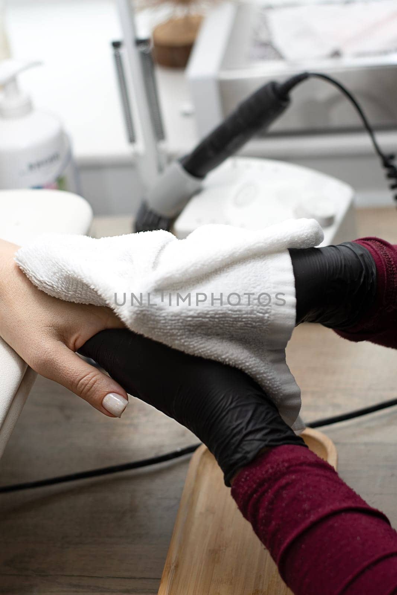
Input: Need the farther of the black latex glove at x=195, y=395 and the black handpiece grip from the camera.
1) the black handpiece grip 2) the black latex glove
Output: 1) the black handpiece grip
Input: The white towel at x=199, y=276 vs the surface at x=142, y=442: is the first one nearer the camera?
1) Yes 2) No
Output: 1) Yes
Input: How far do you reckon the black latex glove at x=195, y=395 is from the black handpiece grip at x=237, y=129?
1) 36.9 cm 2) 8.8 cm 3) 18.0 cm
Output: 1) 36.9 cm
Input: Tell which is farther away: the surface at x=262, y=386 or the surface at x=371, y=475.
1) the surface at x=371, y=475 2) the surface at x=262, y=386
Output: 1) the surface at x=371, y=475
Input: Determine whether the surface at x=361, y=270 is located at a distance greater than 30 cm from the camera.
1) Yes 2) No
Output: 1) Yes
